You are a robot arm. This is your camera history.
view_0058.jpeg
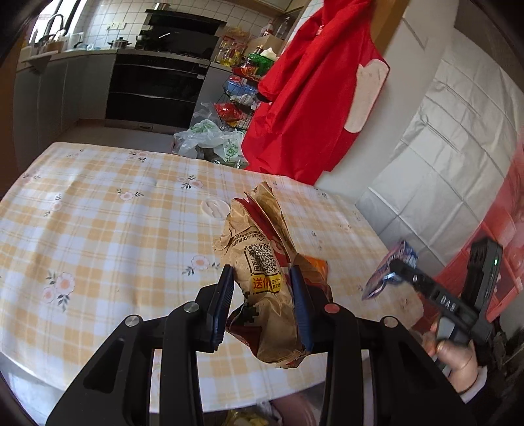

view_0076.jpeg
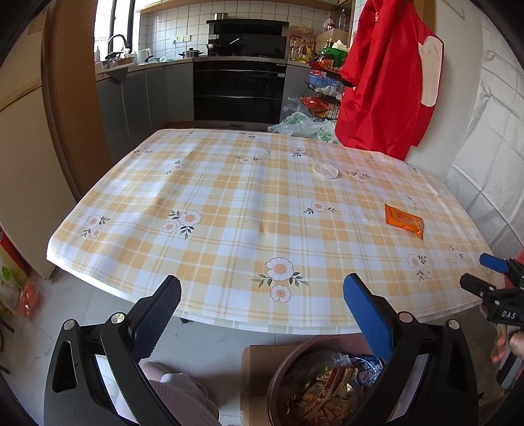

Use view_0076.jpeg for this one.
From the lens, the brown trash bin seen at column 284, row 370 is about 253 millimeters away.
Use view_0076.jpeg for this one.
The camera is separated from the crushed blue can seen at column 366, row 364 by 281 millimeters.
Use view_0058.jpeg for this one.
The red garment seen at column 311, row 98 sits 506 millimeters from the camera.
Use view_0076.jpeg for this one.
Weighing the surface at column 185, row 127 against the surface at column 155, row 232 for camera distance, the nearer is the surface at column 155, row 232.
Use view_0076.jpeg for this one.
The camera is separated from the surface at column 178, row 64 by 1435 millimeters.
